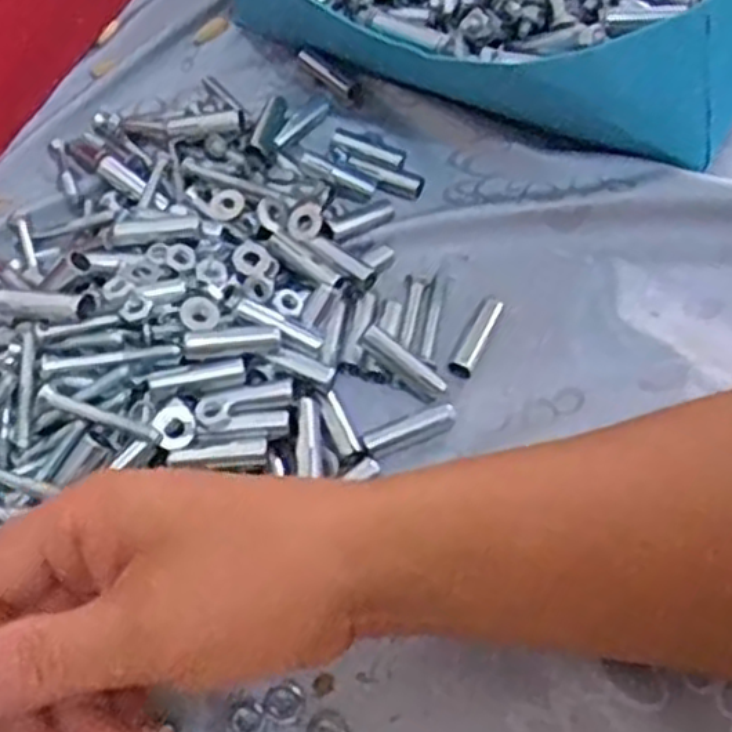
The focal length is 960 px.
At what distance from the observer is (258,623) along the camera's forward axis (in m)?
0.274

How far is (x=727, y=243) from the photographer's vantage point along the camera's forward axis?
45.1cm

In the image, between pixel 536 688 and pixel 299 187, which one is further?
pixel 299 187

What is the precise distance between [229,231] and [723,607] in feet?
0.840

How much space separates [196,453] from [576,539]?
0.504 ft

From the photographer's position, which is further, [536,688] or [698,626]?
[536,688]

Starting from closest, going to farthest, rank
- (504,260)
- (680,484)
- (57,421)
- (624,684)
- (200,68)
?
(680,484) < (624,684) < (57,421) < (504,260) < (200,68)

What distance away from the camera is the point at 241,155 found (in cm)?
46.7

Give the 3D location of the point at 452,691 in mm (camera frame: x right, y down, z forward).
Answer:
(30, 114, 353)

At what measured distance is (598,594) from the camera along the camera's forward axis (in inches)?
12.19

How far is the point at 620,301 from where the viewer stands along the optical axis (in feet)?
1.445

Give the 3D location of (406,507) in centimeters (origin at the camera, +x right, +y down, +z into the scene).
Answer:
(1.2, 4.2, 29.6)

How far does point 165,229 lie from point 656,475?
23.4 centimetres

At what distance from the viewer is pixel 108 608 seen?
0.271 metres

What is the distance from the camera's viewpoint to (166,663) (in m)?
0.269

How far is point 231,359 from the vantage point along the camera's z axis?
1.287 ft

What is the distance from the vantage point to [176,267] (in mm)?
420

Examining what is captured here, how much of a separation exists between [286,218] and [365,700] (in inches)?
8.31

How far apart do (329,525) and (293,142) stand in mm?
271

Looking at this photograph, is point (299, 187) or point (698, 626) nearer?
point (698, 626)

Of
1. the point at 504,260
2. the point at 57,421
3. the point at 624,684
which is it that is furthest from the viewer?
the point at 504,260

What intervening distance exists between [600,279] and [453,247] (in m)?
0.069

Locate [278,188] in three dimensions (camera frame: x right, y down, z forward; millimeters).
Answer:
(-43, -87, 463)
